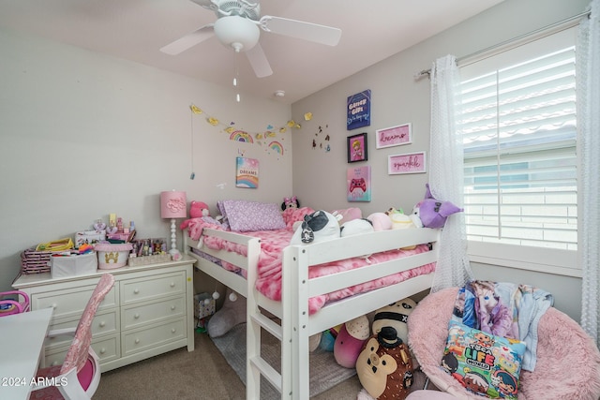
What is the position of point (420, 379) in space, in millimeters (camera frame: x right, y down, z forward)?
(748, 1117, 1655)

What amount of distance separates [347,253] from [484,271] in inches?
45.5

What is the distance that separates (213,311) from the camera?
2.64 metres

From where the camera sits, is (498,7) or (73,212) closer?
(498,7)

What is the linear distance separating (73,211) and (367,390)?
8.34 ft

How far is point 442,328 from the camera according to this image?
1638 mm

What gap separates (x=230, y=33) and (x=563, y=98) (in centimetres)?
187

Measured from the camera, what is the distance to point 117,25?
192 cm

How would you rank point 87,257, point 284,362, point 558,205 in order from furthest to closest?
point 87,257 → point 558,205 → point 284,362

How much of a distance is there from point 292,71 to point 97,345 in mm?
2734

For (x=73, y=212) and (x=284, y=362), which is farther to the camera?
(x=73, y=212)

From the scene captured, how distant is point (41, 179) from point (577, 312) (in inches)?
144

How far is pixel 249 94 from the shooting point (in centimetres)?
312

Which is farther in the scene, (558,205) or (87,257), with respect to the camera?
(87,257)

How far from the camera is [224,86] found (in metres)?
2.94

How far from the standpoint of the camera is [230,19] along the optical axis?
132cm

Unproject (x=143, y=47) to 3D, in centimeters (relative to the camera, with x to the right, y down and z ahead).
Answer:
(-128, -125, 219)

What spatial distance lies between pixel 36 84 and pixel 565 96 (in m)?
3.57

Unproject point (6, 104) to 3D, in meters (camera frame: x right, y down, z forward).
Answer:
(-2.14, -0.70, 1.95)

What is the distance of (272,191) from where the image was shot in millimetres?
3316

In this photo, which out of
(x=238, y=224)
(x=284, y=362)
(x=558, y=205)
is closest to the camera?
(x=284, y=362)

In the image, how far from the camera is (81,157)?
7.19 ft

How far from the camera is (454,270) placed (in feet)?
6.14
